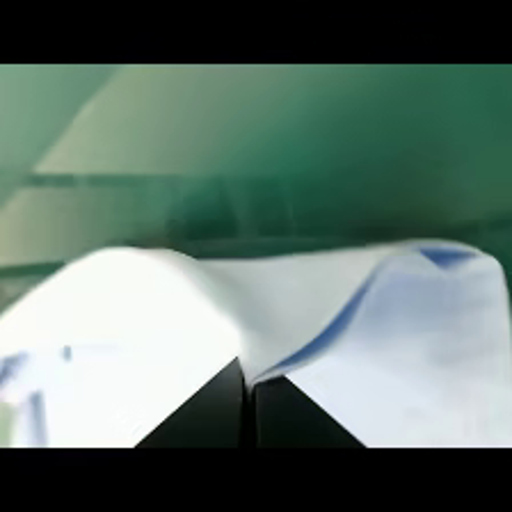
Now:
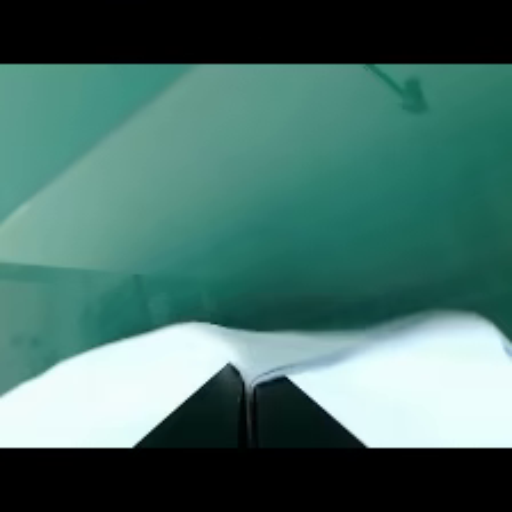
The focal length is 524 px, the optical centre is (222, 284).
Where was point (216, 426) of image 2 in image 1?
on the gripper
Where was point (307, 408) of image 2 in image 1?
on the gripper
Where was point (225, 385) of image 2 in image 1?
on the gripper
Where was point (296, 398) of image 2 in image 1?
on the gripper
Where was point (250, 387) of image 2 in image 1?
on the gripper
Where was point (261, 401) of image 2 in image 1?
on the gripper
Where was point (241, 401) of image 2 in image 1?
on the gripper
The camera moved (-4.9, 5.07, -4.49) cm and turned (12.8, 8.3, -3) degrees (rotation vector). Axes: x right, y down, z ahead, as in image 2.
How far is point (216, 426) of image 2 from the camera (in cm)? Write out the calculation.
Same point in image 1: it moves with the camera, so can't triangulate
Depth by eye ≈ 11.6 cm
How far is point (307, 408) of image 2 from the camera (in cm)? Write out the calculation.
Same point in image 1: it moves with the camera, so can't triangulate
Depth by eye ≈ 12.4 cm
